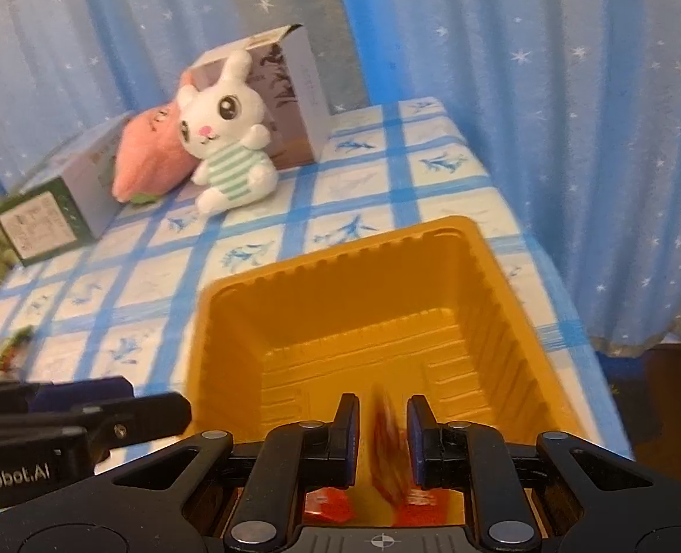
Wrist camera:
Who is nearer to the camera, the surface at x=483, y=506 or the surface at x=268, y=77?
The surface at x=483, y=506 is closer.

What depth does the camera see the surface at x=194, y=464 at? In m, please.
Estimated at 0.076 m.

Can you estimate how far the surface at x=67, y=299 is from the surface at x=483, y=506? In m, please.
I'd say 0.600 m.

From the surface at x=411, y=23, how far is the surface at x=194, y=464? In m, please.
Roughly 0.733 m in a straight line.

